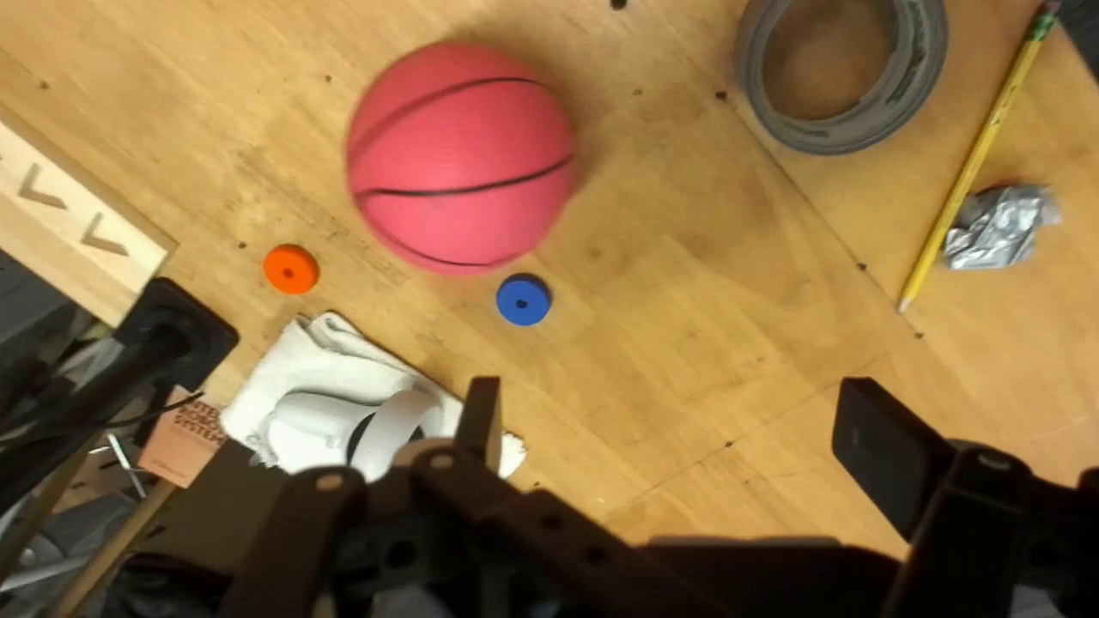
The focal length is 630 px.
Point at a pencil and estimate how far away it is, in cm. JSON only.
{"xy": [970, 168], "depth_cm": 34.9}
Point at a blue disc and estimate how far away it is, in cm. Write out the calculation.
Pixel: (524, 299)
Endpoints: (498, 287), (547, 311)
Span in the image = sqrt((547 - 498)**2 + (311 - 287)**2) = 55 px
Actual span ~ 3.8 cm
Distance from the camera = focal length * actual span / span in the image = 630 * 3.8 / 55 = 43.5 cm
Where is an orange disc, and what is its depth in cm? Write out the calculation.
Pixel: (291, 269)
Endpoints: (271, 249), (311, 289)
Span in the image = sqrt((311 - 271)**2 + (289 - 249)**2) = 57 px
Actual span ~ 3.8 cm
Distance from the camera = focal length * actual span / span in the image = 630 * 3.8 / 57 = 42.0 cm
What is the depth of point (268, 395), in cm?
51.0
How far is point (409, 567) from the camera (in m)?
0.11
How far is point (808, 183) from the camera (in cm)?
37.2
